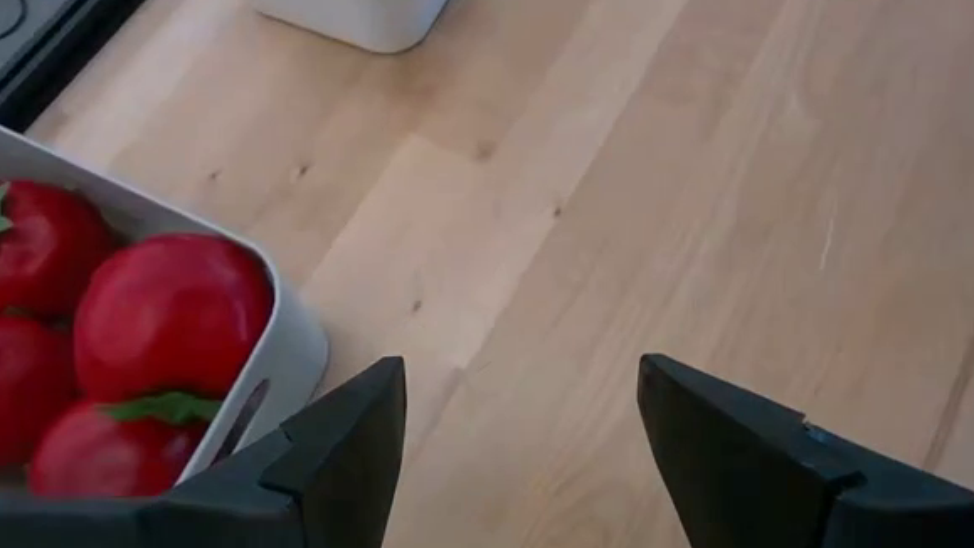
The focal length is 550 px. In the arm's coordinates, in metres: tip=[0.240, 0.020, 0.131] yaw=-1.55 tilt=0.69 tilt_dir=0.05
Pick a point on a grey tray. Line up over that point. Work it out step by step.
Grey tray: at (290, 348)
Spot straight below the gripper: (503, 441)
Error right in the picture ≈ -0.080 m
Error up in the picture ≈ 0.031 m
Picture right, in the arm's axes = (cos(yaw), sin(yaw)) = (cos(-1.55), sin(-1.55)) = (0.021, -1.000)
Picture up, in the arm's axes = (-sin(yaw), cos(yaw)) = (1.000, 0.021)
Move = error right × picture right + error up × picture up = -0.080 × (0.021, -1.000) + 0.031 × (1.000, 0.021) = (0.029, 0.081) m
New position = tip + move = (0.240, 0.020) + (0.029, 0.081) = (0.269, 0.101) m
Distance to move = √(0.029² + 0.081²) = 0.086 m
Lined up to begin with (within 0.02 m)? 0.086 ≥ 0.02, so no
